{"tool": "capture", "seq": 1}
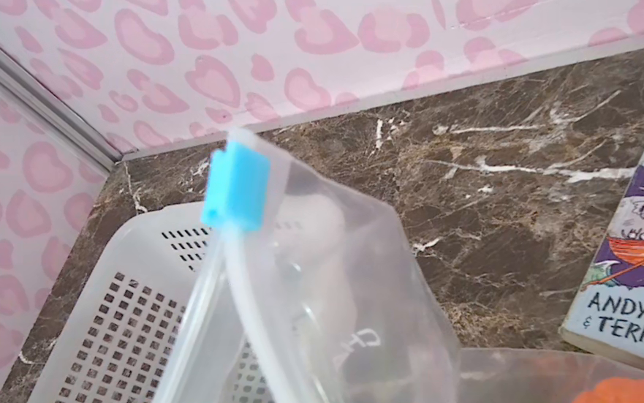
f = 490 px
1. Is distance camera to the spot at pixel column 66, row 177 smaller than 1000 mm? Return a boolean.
True
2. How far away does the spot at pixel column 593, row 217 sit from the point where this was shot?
355 mm
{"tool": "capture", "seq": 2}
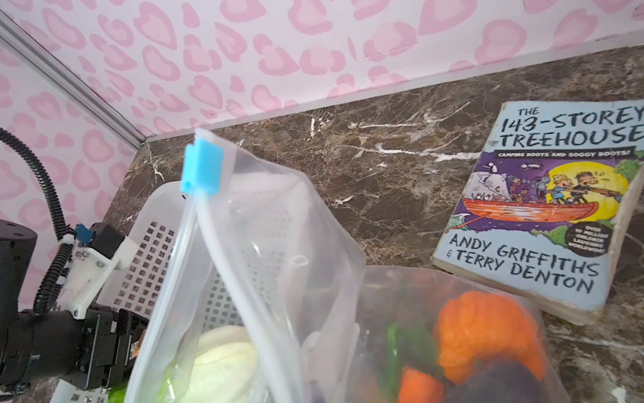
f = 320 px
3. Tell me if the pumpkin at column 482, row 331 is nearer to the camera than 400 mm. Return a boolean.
True
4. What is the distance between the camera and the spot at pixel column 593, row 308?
249 mm
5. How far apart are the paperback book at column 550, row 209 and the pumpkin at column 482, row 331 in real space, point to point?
138 mm
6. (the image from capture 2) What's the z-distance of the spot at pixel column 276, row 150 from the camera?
537 mm
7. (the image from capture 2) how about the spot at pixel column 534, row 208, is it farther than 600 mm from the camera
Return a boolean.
False
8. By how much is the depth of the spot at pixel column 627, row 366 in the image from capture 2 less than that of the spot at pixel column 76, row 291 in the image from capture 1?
433 mm
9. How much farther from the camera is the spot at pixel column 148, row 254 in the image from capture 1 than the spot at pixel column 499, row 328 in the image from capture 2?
234 mm
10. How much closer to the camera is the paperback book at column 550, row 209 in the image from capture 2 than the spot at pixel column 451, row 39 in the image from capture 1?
217 mm
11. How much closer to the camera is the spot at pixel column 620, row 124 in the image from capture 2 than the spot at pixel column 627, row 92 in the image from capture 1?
89 mm
